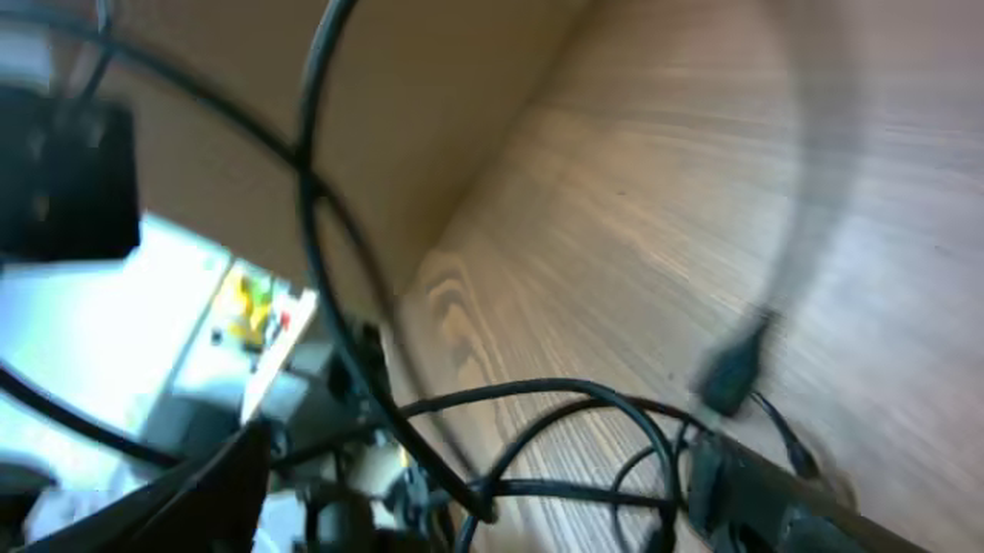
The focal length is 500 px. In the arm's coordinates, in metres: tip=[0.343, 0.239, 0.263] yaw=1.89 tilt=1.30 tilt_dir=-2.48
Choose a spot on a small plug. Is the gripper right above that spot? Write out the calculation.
Small plug: pixel (735, 364)
Where the gripper would land: below the image
Offset right in the image ≈ -0.056 m
Offset up in the image ≈ 0.150 m
Image right, in the arm's axes = (cos(yaw), sin(yaw)) = (cos(1.89), sin(1.89)) = (-0.314, 0.949)
Image up, in the arm's axes = (-sin(yaw), cos(yaw)) = (-0.949, -0.314)
Move = offset right * image right + offset up * image up = -0.056 * (-0.314, 0.949) + 0.150 * (-0.949, -0.314) = (-0.125, -0.100) m
Goal = tip + move = (0.343, 0.239) + (-0.125, -0.100) = (0.218, 0.139) m
Length of the move = sqrt((-0.125)^2 + (-0.100)^2) = 0.160 m
Lined up (within 0.02 m)? 0.160 >= 0.02, so no
